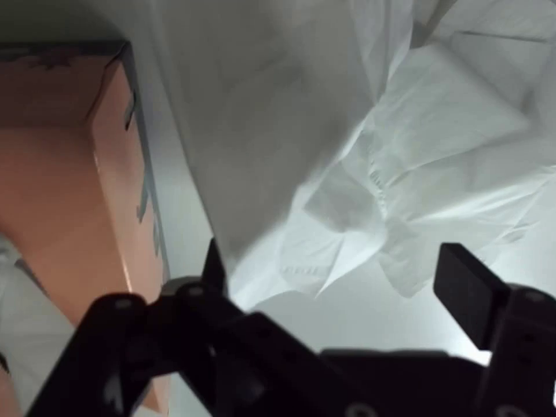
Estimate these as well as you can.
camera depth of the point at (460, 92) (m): 0.292
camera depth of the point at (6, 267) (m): 0.172
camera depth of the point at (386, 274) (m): 0.377
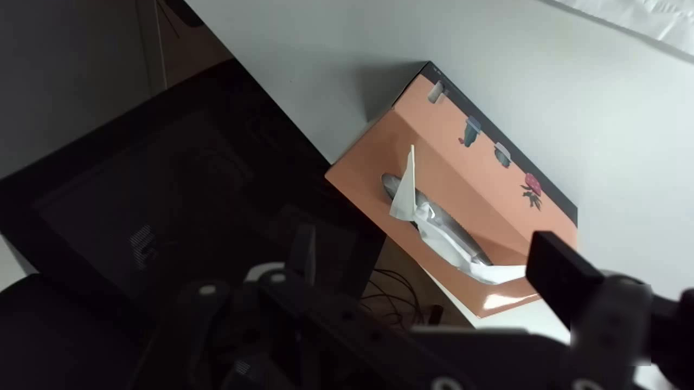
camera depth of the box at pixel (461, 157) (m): 0.352
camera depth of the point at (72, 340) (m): 0.427
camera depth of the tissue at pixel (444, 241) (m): 0.298
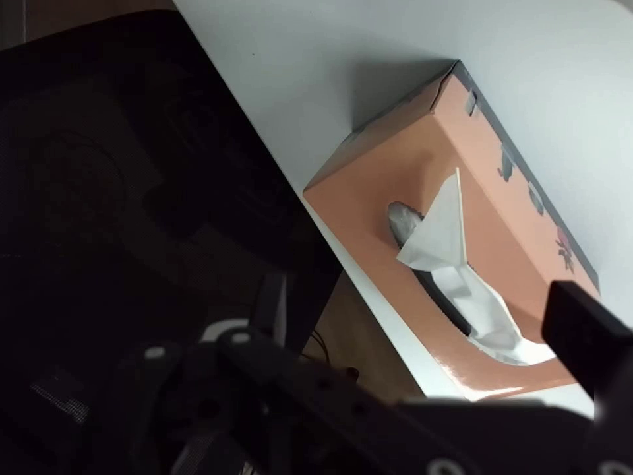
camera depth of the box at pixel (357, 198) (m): 0.337
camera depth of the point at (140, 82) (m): 0.558
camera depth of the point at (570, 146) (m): 0.382
